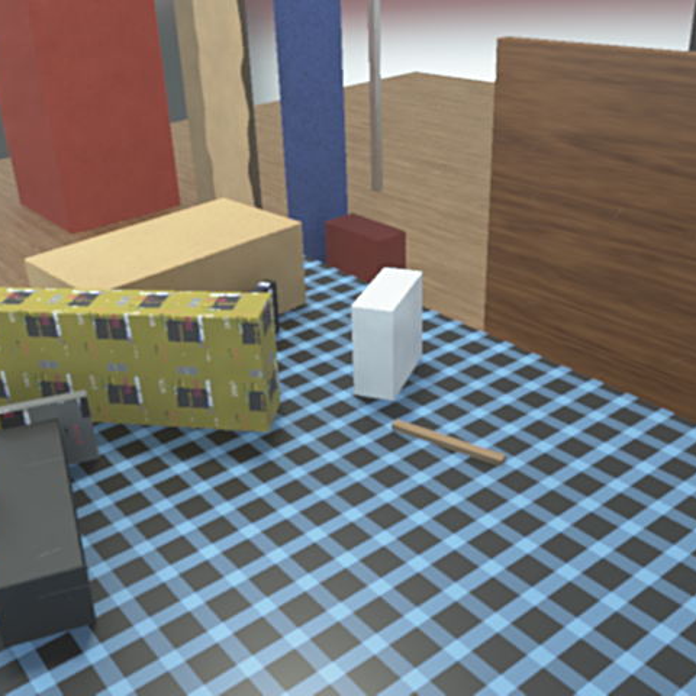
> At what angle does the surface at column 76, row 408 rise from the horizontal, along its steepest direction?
90 deg
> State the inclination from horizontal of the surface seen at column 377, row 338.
90 deg
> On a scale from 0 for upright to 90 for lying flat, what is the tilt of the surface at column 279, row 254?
0 deg
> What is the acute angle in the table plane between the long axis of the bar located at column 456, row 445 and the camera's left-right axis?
34 deg
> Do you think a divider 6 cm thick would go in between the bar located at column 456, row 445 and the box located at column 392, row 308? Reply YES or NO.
NO
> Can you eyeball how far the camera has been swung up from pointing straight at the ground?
62 deg
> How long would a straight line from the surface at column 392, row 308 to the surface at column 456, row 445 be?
12 cm
